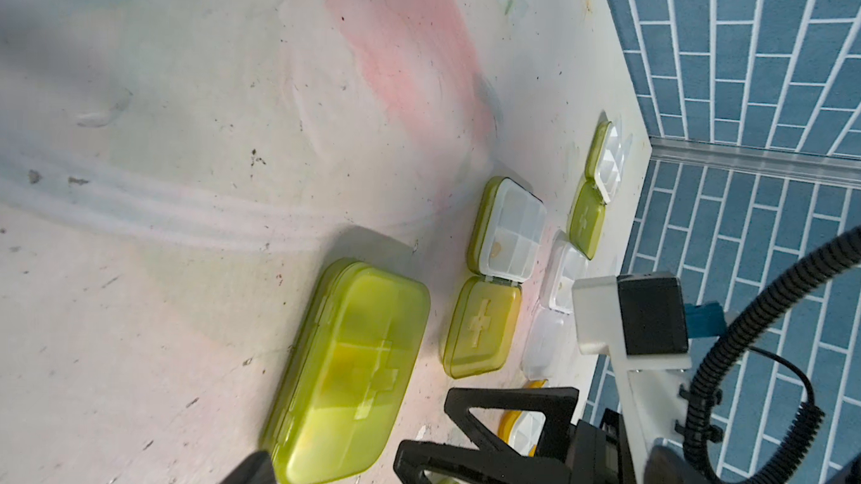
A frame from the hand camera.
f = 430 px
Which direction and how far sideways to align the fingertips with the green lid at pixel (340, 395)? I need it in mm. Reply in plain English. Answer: Taken left-right from the claw, the green lid at pixel (340, 395) is located 56mm left.
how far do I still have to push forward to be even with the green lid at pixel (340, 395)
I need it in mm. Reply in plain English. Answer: Depth-wise, along the approach, the green lid at pixel (340, 395) lies in front of the fingers by 81mm.
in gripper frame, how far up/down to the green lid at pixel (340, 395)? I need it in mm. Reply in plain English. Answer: The up/down offset of the green lid at pixel (340, 395) from the tool axis, in the gripper's frame, is 75mm down.
